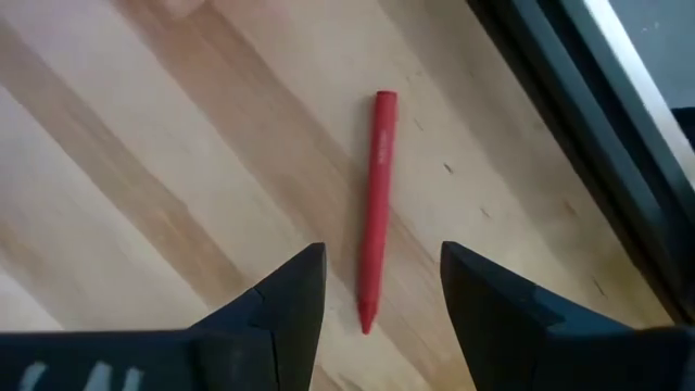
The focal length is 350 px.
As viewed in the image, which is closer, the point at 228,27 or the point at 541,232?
the point at 228,27

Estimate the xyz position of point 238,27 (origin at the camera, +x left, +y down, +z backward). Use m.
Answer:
(0.038, -0.055, -0.114)

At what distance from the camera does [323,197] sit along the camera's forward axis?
0.410ft

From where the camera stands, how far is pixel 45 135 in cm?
11.3

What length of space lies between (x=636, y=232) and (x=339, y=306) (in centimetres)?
11.6

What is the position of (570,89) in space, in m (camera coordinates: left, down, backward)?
(-0.071, -0.035, -0.115)

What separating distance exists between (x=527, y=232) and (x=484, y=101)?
0.173 feet

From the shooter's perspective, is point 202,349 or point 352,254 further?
point 352,254

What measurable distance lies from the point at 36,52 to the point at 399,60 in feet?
0.38

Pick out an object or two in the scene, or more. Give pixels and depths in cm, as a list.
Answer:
- slim red crayon [374,206]: 12.5 cm

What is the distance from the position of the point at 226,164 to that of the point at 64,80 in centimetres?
5.6

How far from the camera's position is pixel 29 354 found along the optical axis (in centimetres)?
3.5

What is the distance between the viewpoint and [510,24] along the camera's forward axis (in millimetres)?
116

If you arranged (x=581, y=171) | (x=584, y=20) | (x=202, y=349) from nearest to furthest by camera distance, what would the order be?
(x=202, y=349)
(x=584, y=20)
(x=581, y=171)

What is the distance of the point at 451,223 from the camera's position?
0.429ft

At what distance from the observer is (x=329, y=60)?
0.388 feet

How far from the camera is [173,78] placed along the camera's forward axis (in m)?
0.11

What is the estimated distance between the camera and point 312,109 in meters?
0.12
